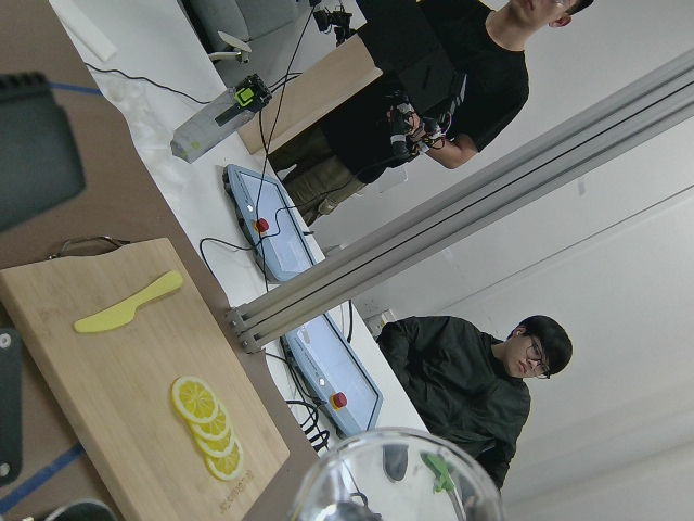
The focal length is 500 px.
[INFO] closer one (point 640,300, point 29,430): Point 29,430.
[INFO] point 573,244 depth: 2.41 m.
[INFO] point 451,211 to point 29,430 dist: 0.47 m.
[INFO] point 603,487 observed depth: 2.25 m.
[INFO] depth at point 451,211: 0.60 m.
